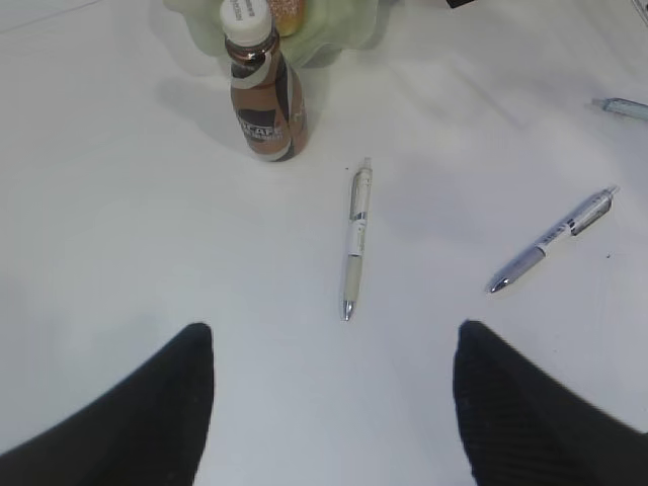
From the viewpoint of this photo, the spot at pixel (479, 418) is 10.3 centimetres away.
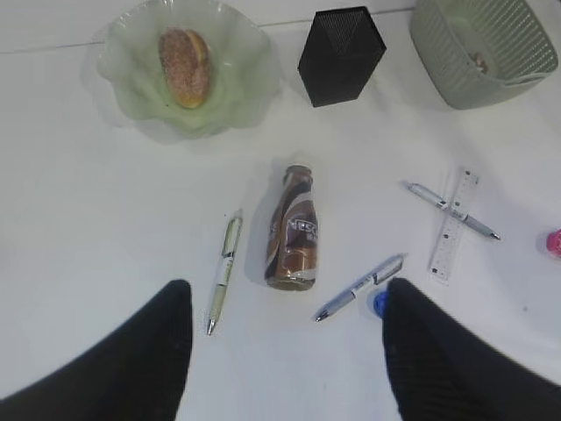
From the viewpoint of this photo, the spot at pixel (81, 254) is 47.9 centimetres away.
